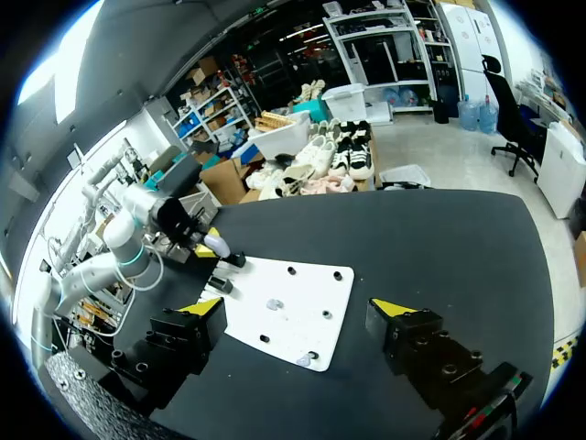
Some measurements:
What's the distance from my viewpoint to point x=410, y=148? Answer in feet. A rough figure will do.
5 ft or so.
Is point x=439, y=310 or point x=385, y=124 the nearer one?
Point x=439, y=310 sits closer.
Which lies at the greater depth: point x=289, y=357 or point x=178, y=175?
I think point x=178, y=175.
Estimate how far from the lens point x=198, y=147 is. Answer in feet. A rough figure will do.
12 ft, roughly.
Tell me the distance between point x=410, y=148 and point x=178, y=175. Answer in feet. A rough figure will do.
About 7 ft.
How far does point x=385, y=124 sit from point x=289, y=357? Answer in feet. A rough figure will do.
My estimate is 10 ft.
